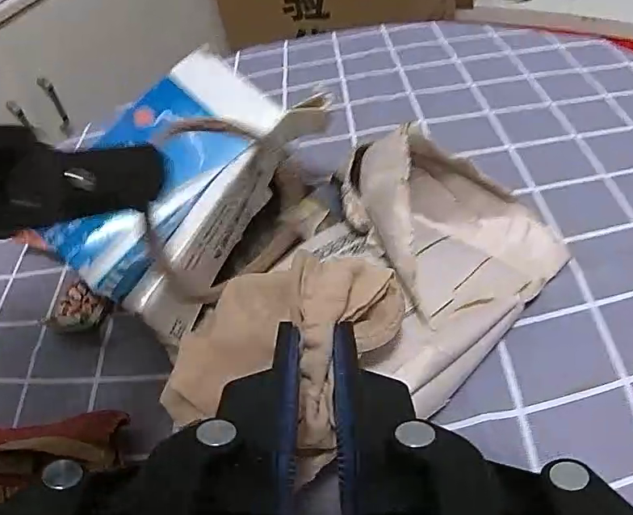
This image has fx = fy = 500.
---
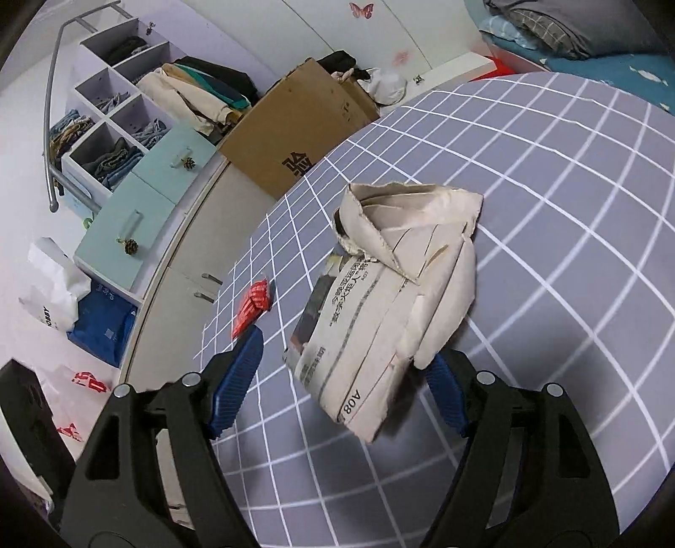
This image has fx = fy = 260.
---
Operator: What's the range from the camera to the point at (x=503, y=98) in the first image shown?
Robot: 261 mm
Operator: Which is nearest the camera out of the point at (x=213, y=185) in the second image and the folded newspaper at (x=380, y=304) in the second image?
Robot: the folded newspaper at (x=380, y=304) in the second image
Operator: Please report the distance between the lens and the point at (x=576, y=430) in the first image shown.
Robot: 134 mm
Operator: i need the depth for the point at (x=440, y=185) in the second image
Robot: 152 mm
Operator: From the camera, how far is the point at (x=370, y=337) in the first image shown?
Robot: 139 mm
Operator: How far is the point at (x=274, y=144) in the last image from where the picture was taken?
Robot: 856 mm
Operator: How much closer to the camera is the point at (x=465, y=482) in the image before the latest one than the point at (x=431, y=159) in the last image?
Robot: 119 mm
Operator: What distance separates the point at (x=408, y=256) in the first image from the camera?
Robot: 163 mm
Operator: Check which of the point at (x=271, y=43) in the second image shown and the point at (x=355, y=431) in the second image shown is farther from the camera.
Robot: the point at (x=271, y=43) in the second image shown
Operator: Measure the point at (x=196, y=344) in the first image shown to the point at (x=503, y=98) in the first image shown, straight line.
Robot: 223 mm
